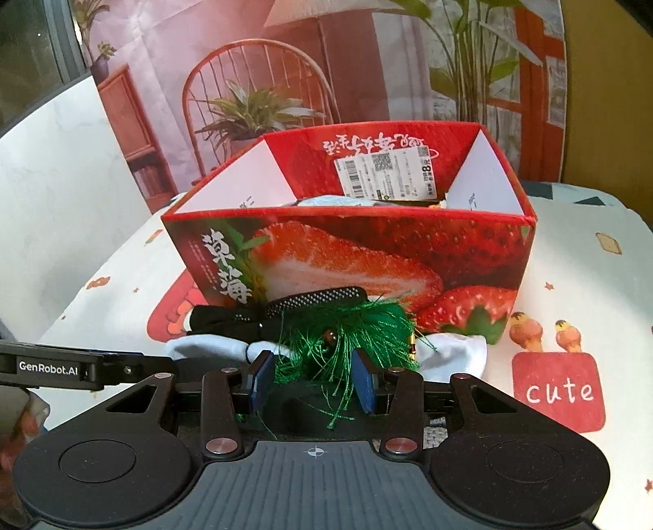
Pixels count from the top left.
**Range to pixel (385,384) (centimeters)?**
Looks like 9.5 cm.

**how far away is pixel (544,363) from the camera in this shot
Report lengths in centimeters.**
Roughly 20.5 cm from the viewpoint.

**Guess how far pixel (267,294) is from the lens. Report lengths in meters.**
It's 0.283 m away.

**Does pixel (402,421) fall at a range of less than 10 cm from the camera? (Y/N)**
Y

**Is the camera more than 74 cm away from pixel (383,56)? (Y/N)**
N

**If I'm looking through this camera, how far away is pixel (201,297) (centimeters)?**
Pixel (201,297) sits about 36.8 cm away.

